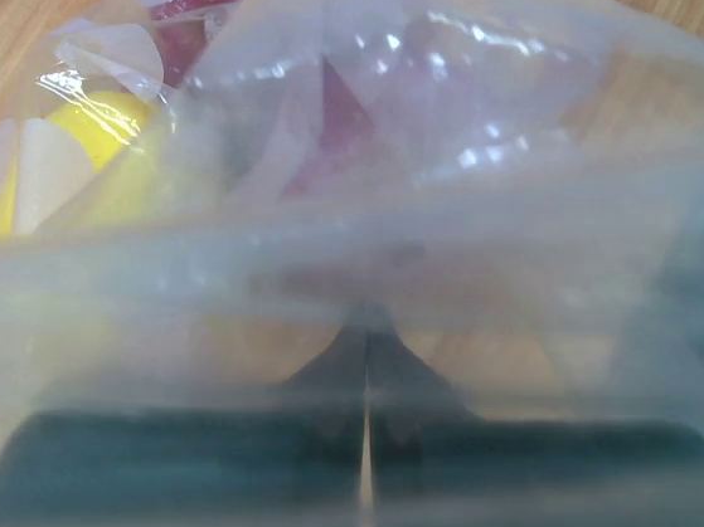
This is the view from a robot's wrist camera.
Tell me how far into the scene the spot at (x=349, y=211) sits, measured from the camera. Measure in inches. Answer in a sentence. The spot at (x=349, y=211) appears at a camera distance of 7.6 in.
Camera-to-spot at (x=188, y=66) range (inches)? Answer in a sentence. The distance from the camera to the spot at (x=188, y=66) is 7.0 in.
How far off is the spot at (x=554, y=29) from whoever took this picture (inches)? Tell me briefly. The spot at (x=554, y=29) is at a depth of 8.0 in.
